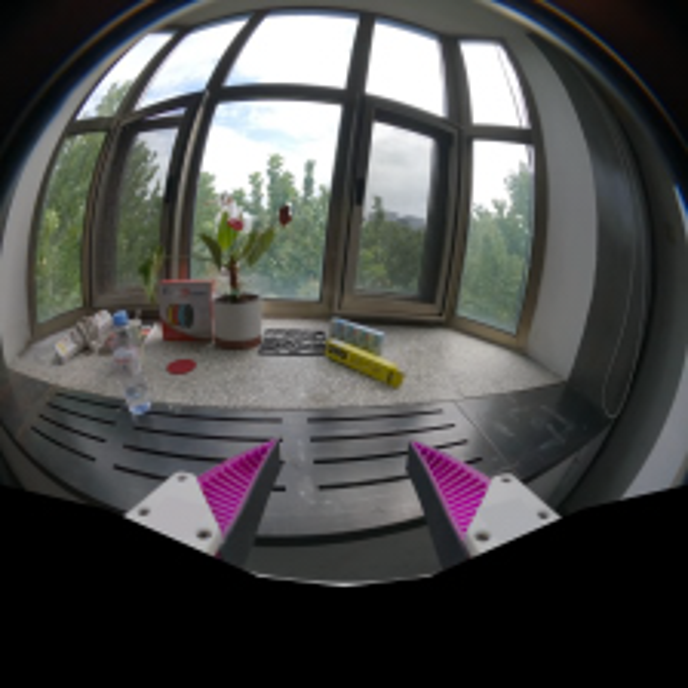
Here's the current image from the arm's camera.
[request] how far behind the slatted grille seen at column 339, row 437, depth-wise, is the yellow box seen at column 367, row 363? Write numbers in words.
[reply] twenty-four centimetres
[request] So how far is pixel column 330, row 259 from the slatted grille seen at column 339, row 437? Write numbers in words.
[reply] eighty-eight centimetres
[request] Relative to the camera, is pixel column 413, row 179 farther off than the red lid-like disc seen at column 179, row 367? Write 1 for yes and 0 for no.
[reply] 1
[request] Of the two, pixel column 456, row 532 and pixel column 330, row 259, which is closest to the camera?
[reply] pixel column 456, row 532
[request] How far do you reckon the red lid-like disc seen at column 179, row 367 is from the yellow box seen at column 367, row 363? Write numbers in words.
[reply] fifty-three centimetres
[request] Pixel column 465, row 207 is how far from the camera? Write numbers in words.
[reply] one hundred twelve centimetres
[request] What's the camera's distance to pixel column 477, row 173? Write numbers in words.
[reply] one hundred six centimetres
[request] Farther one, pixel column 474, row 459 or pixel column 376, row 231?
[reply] pixel column 376, row 231
